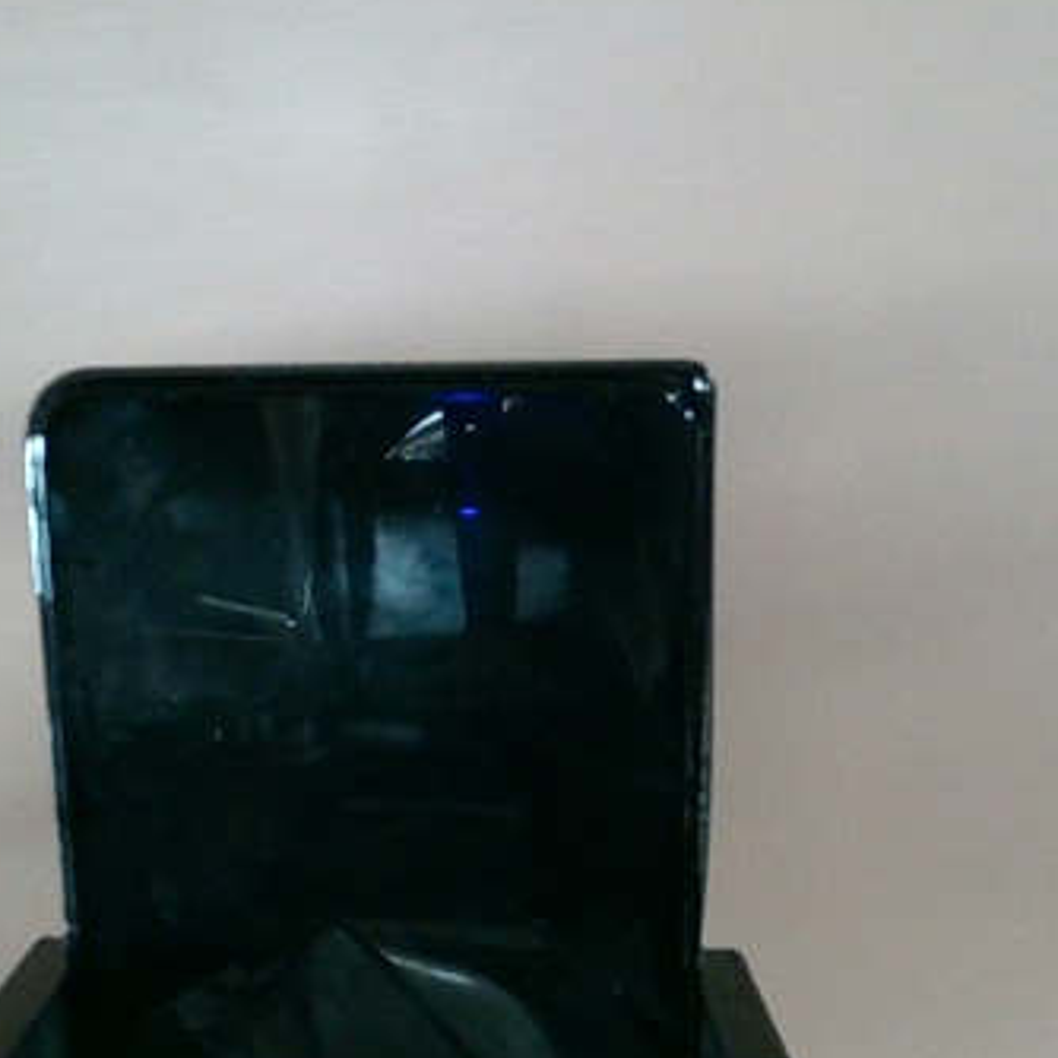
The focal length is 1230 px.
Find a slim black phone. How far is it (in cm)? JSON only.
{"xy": [375, 616], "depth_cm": 12.5}
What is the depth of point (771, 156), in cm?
27.6
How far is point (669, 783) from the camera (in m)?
0.128
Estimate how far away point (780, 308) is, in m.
0.284
